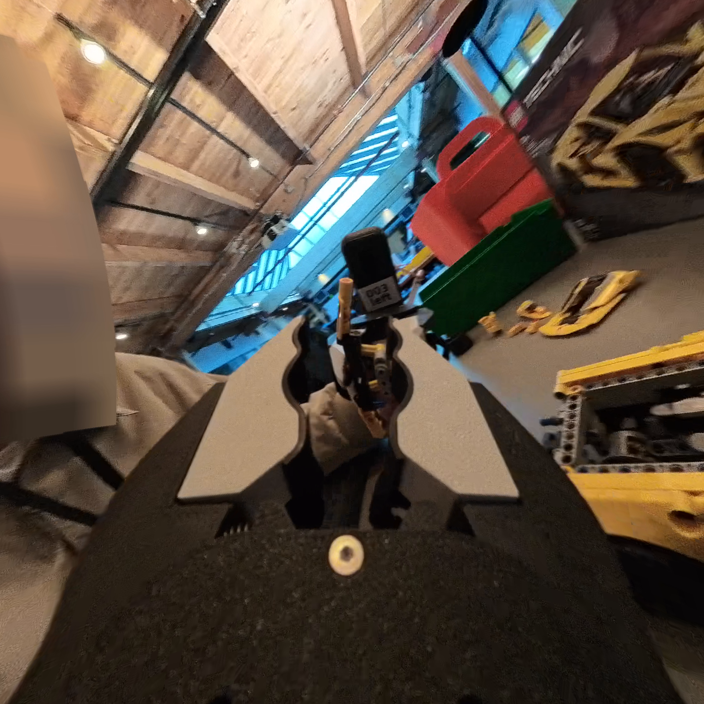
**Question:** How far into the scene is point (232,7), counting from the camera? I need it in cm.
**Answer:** 248.2 cm.

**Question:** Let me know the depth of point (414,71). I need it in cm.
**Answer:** 443.1 cm.

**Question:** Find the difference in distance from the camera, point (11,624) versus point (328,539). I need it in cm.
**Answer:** 15.1 cm.

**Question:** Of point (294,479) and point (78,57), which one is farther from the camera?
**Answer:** Point (78,57).

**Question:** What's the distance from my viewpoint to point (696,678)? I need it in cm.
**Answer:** 10.5 cm.

